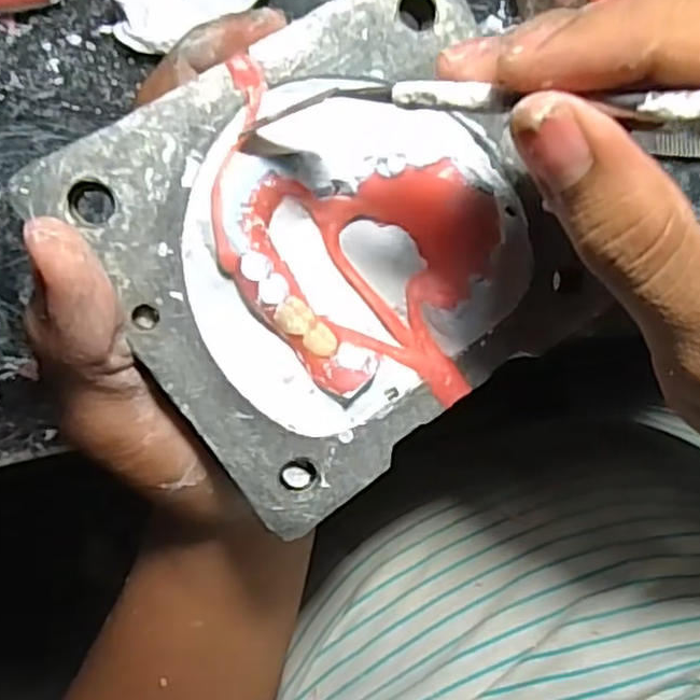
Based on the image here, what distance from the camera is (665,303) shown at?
0.14 m

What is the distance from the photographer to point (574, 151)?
13.4 centimetres

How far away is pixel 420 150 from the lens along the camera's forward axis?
20.4 centimetres

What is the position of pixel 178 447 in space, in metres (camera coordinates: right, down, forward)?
(-0.045, 0.028, 0.214)

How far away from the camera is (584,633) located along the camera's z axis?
0.868 feet

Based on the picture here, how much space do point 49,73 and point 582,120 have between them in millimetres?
254

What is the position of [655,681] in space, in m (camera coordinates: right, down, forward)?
(0.113, 0.122, 0.249)

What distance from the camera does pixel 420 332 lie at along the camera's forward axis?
216 millimetres

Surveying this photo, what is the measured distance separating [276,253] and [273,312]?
1.7 centimetres

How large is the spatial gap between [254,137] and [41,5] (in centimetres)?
17.3

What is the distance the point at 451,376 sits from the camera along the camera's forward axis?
0.703ft

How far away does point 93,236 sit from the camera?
195 mm

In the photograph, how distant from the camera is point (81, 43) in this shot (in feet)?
1.05

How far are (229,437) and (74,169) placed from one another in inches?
3.01

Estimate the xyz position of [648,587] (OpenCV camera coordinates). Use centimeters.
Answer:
(12.0, 9.5, 27.2)

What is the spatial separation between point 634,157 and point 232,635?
0.741 feet

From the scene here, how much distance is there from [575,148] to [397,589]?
222mm

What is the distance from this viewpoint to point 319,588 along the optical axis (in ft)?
1.07
